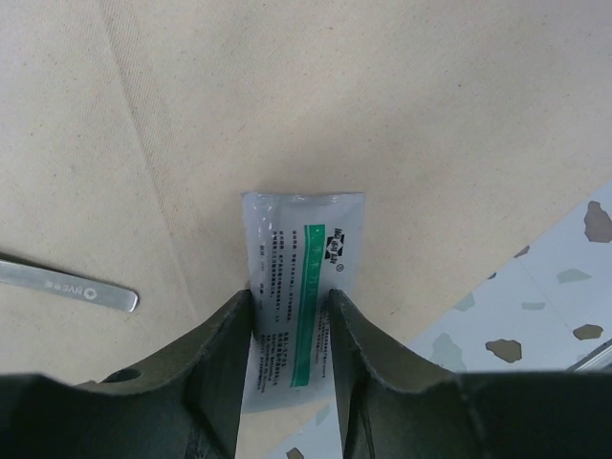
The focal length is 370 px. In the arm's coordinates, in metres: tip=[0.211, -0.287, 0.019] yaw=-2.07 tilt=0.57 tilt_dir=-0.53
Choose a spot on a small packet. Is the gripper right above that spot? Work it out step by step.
Small packet: at (302, 238)
Spot straight below the gripper: (291, 294)
Gap right in the image ≈ 0.004 m
Gap up in the image ≈ 0.025 m
Image right, in the arm's axes = (cos(yaw), sin(yaw)) = (cos(-2.07), sin(-2.07)) = (-0.479, -0.878)
Image up, in the arm's axes = (-sin(yaw), cos(yaw)) = (0.878, -0.479)
Move = gap right × image right + gap up × image up = 0.004 × (-0.479, -0.878) + 0.025 × (0.878, -0.479) = (0.020, -0.015) m
New position = tip + move = (0.211, -0.287) + (0.020, -0.015) = (0.231, -0.302) m
Distance to move = √(0.020² + (-0.015)²) = 0.025 m
Lined up (within 0.02 m)? 0.025 ≥ 0.02, so no
